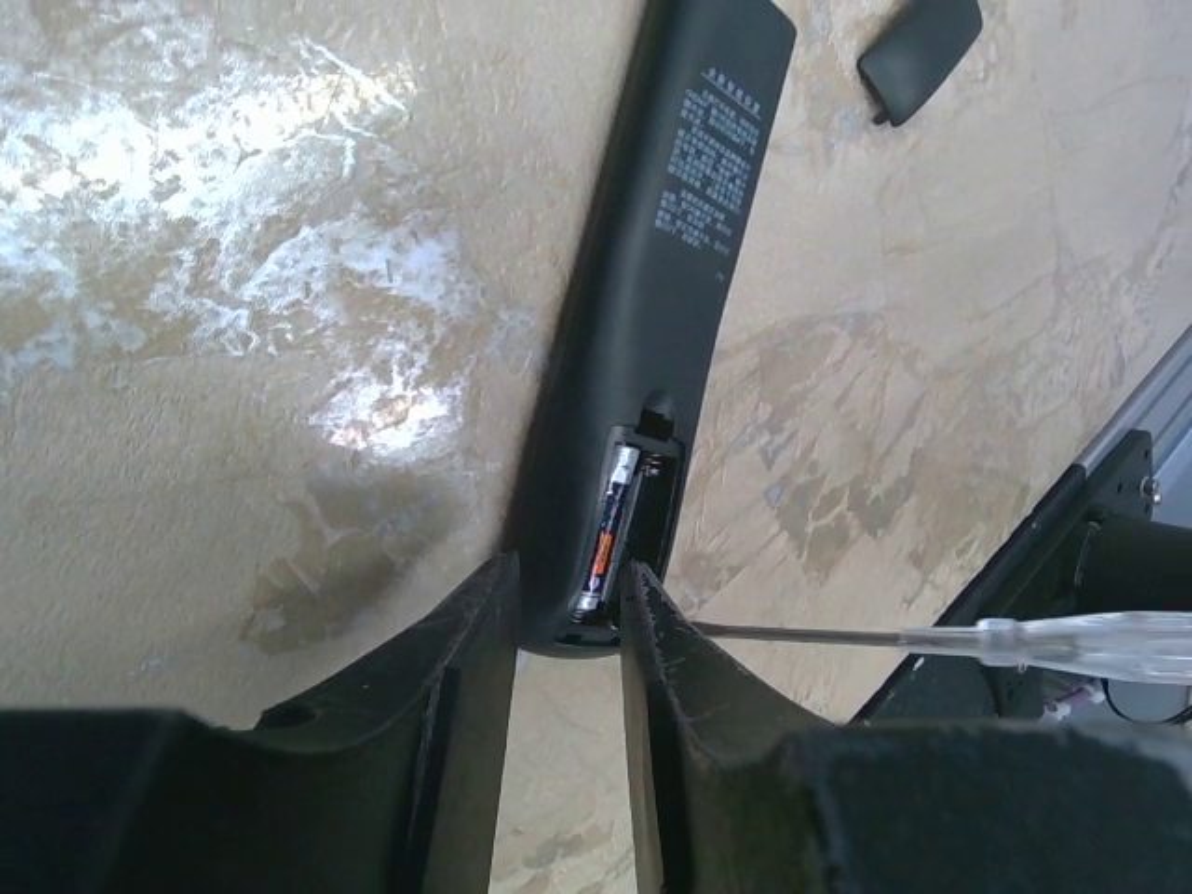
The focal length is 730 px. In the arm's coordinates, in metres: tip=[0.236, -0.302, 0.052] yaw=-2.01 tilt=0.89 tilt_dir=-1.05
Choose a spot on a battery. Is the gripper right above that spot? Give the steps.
Battery: pixel (626, 455)
Where the gripper would land: (476, 530)
Error right in the image ≈ 0.034 m
Error up in the image ≈ 0.018 m
Image right, in the arm's axes = (cos(yaw), sin(yaw)) = (cos(-2.01), sin(-2.01)) = (-0.425, -0.905)
Image up, in the arm's axes = (-sin(yaw), cos(yaw)) = (0.905, -0.425)
Move = error right * image right + error up * image up = 0.034 * (-0.425, -0.905) + 0.018 * (0.905, -0.425) = (0.002, -0.038) m
Goal = tip + move = (0.236, -0.302) + (0.002, -0.038) = (0.238, -0.340) m
Length of the move = sqrt(0.002^2 + (-0.038)^2) = 0.038 m
Lined up (within 0.02 m)? 0.038 >= 0.02, so no
